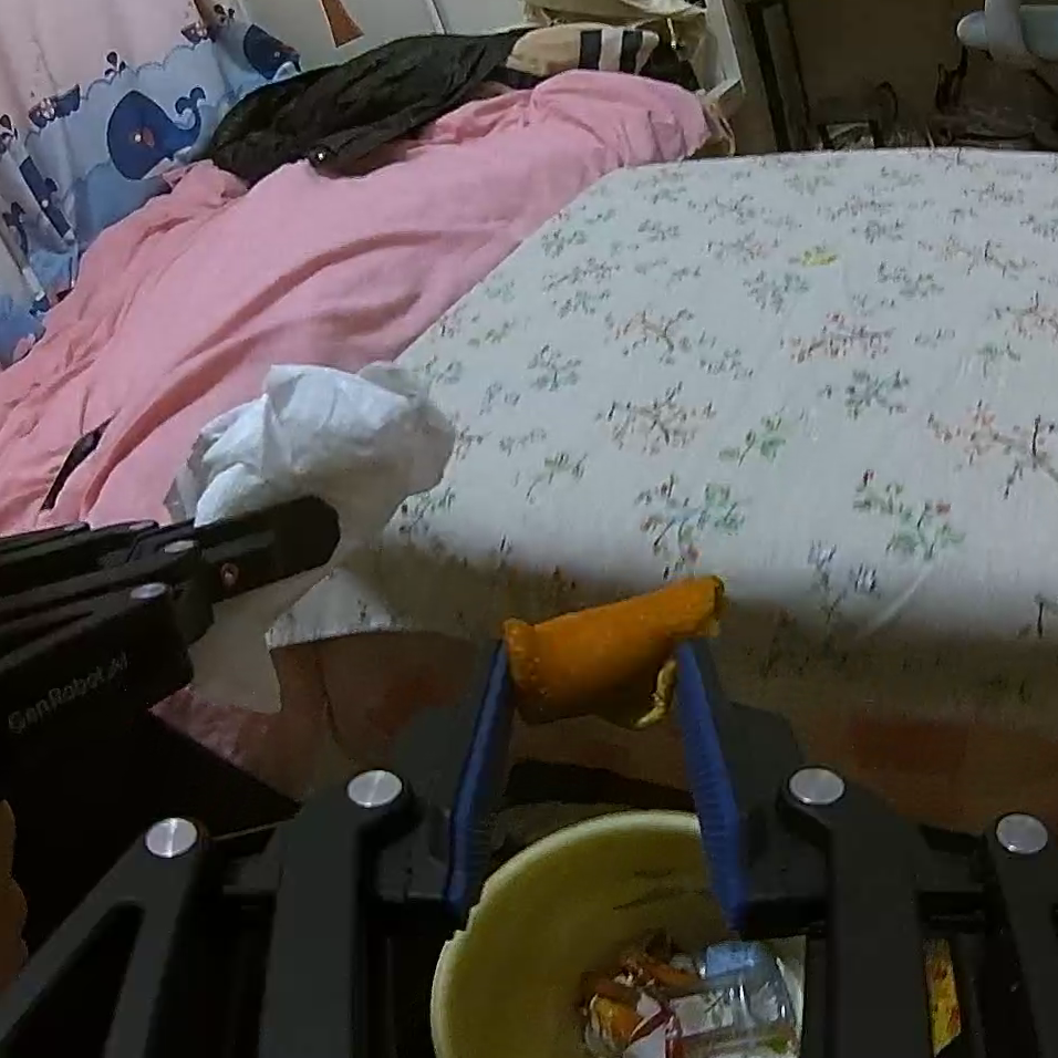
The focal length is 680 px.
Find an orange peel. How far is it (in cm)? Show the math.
Pixel: (613, 655)
Edge pixels: (610, 602), (639, 727)
Span in pixels = √((639 − 610)² + (727 − 602)²) = 128 px
Real span ≈ 2.5 cm
Distance = focal length × real span / span in pixels = 680 × 2.5 / 128 = 13.3 cm
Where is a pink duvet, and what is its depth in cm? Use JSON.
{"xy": [287, 284], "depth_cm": 46.5}
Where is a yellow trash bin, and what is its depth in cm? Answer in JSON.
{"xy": [508, 948], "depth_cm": 34.3}
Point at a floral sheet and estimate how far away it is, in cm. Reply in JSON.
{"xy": [873, 373], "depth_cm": 29.3}
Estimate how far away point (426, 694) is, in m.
0.438
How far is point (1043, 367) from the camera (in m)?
0.260
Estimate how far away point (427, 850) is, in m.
0.068
